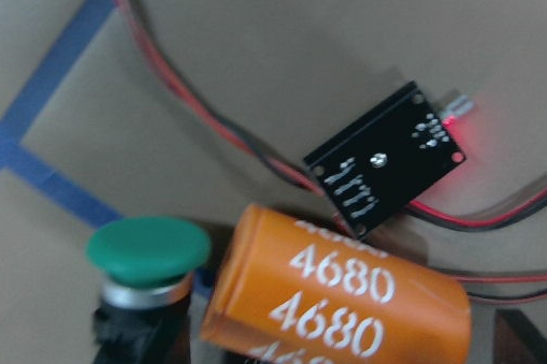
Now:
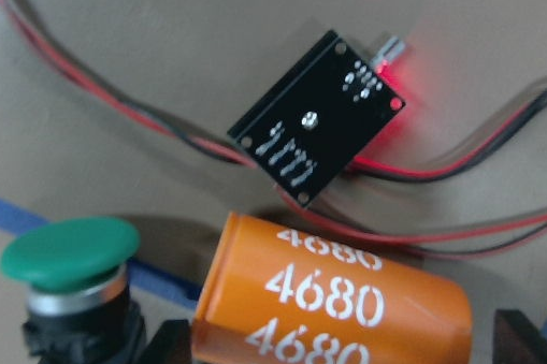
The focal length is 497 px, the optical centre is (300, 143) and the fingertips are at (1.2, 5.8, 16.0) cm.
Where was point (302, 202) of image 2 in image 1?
[358, 234]
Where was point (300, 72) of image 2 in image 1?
[377, 115]
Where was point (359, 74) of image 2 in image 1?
[429, 125]
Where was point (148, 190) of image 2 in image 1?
[217, 199]
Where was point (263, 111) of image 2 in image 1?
[339, 144]
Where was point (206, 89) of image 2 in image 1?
[287, 115]
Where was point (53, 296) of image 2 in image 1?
[127, 290]
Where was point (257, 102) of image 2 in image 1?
[334, 136]
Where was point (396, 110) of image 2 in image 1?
[457, 162]
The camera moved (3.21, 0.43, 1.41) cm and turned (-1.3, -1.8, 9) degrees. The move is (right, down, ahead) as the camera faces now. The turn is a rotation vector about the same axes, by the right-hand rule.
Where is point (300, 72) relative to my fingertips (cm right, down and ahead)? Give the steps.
Match in image 1: (377, 115)
Lens distortion: small
Corrected for the turn = (377, 115) rotated by (1.3, 1.8, -9) degrees = (387, 91)
Parallax in x = 387 - 300 = 87 px
Pixels from centre = 387 - 300 = 87 px
Depth = (focal length * move right - pixels from centre * move ahead) / parallax = (497 * 3.21 - 87 * 1.41) / 87 = (1595.37 - 122.67) / 87 = 1472.7 / 87 = 16.9 cm
Right of the camera = (x - centre x) * depth / focal length = (300 - 300) * 16.9 / 497 = 0.0 cm
Down from the camera = (y - centre y) * depth / focal length = (72 - 143) * 16.9 / 497 = -2.4 cm
Offset = (right, down, depth) - fingertips = (0.0, -2.4, 16.9) - (1.2, 5.8, 16.0) = (-1.2, -8.2, 0.9) cm
Between the fingers? no
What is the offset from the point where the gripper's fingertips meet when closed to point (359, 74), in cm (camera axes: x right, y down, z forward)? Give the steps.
Match in image 1: (429, 125)
Lens distortion: small
Corrected for the turn = (429, 125) rotated by (1.3, 1.8, -9) degrees = (441, 92)
Parallax in x = 441 - 359 = 82 px
Pixels from centre = 441 - 300 = 141 px
Depth = (focal length * move right - pixels from centre * move ahead) / parallax = (497 * 3.21 - 141 * 1.41) / 82 = (1595.37 - 198.81) / 82 = 1396.56 / 82 = 17.0 cm
Right of the camera = (x - centre x) * depth / focal length = (359 - 300) * 17.0 / 497 = 2.0 cm
Down from the camera = (y - centre y) * depth / focal length = (74 - 143) * 17.0 / 497 = -2.4 cm
Offset = (right, down, depth) - fingertips = (2.0, -2.4, 17.0) - (1.2, 5.8, 16.0) = (0.8, -8.2, 1.0) cm
Between the fingers? no
